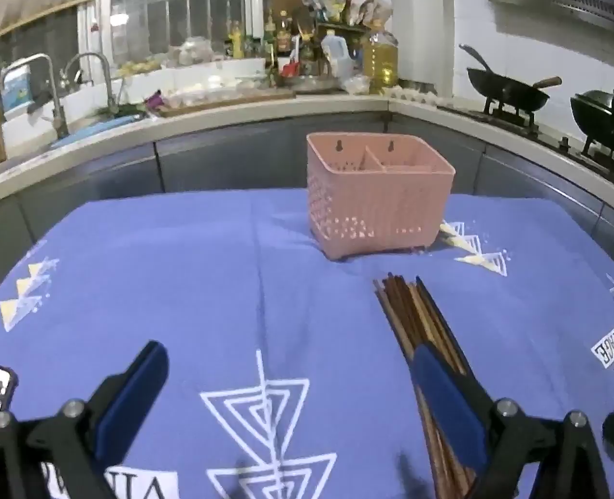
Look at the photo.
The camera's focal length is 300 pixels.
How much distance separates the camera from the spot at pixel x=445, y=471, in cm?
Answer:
14
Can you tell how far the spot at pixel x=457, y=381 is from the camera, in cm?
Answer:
8
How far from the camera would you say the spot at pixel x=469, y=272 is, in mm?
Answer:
318
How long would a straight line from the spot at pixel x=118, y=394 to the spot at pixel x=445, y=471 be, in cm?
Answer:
20
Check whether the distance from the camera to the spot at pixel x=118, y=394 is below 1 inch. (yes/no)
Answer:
no
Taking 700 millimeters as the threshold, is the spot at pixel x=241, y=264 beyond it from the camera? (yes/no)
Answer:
no
